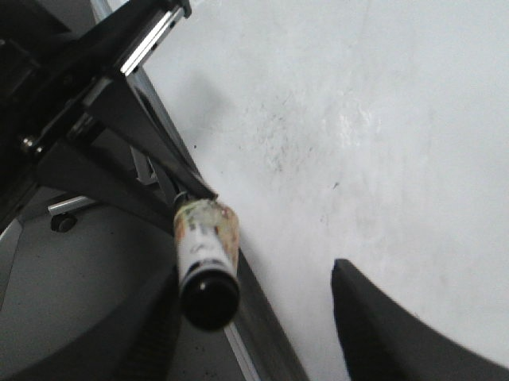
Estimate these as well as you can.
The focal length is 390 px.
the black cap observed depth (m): 0.090
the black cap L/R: left
